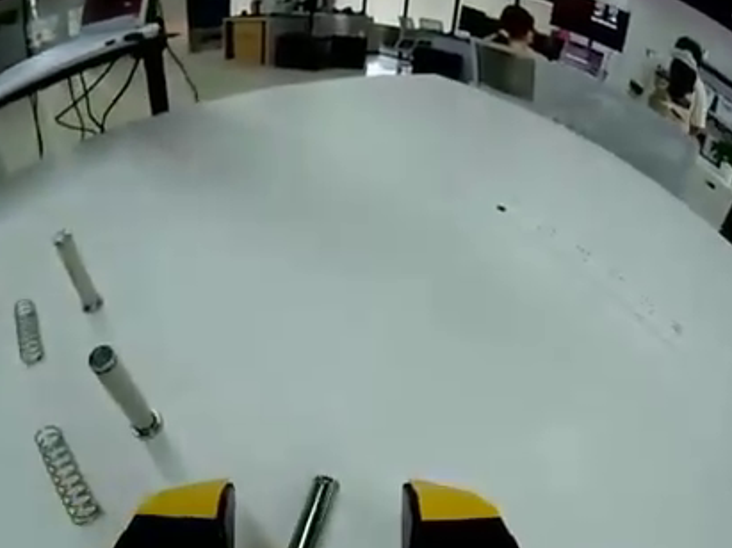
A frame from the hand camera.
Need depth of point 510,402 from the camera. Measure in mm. approximately 189 mm
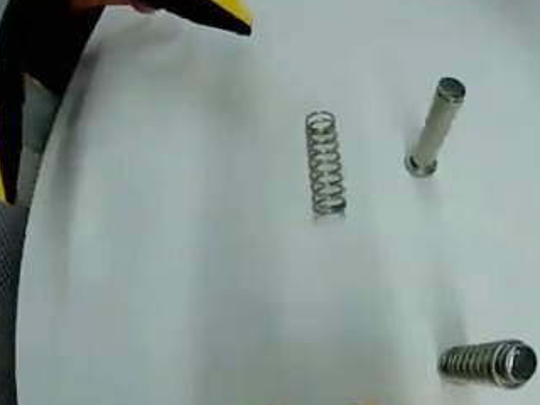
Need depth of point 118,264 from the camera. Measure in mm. approximately 167 mm
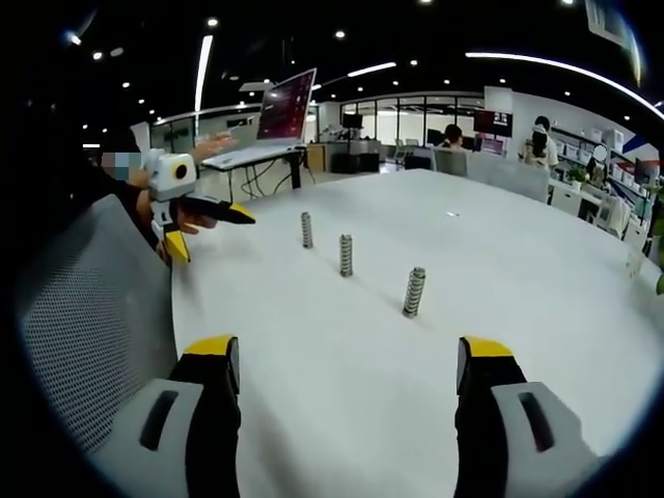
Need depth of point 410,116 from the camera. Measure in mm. approximately 4863 mm
